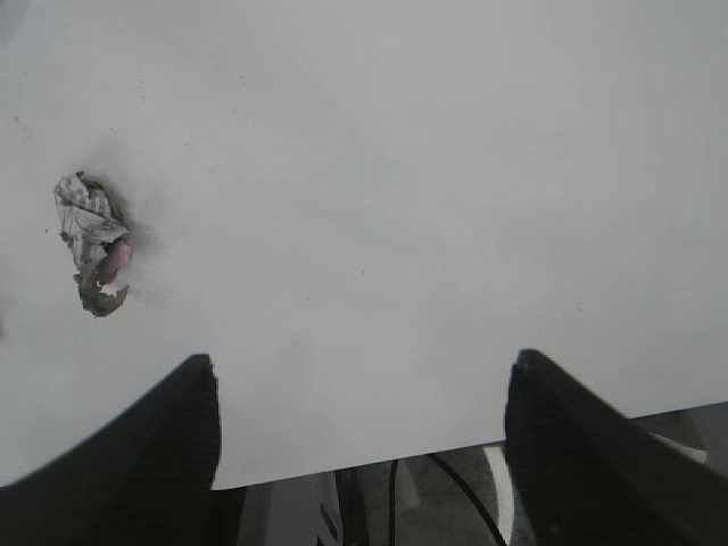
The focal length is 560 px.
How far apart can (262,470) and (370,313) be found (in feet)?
0.366

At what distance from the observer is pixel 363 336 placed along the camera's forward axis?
12.25 inches

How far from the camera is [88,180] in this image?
28.3 cm

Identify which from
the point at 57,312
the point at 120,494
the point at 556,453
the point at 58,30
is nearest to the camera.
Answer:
the point at 120,494

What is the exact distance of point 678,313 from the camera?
32.3 centimetres

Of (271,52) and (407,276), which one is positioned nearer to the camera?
(271,52)

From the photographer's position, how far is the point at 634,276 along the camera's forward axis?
31.7 centimetres

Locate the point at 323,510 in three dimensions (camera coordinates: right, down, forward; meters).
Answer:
(-0.064, 0.386, 0.840)

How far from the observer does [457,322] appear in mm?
314

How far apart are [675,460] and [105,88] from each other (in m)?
0.283

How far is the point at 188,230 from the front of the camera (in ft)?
0.959

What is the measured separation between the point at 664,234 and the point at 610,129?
68mm

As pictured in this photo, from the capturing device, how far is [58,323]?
0.296 meters

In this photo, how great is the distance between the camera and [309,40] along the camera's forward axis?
27.8cm

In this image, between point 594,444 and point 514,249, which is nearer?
point 594,444

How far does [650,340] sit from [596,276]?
0.171 ft

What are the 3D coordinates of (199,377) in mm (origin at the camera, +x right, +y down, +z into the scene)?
(-31, 23, 104)

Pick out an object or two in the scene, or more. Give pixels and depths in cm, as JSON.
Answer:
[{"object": "crumpled paper", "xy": [91, 242], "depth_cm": 27.1}]
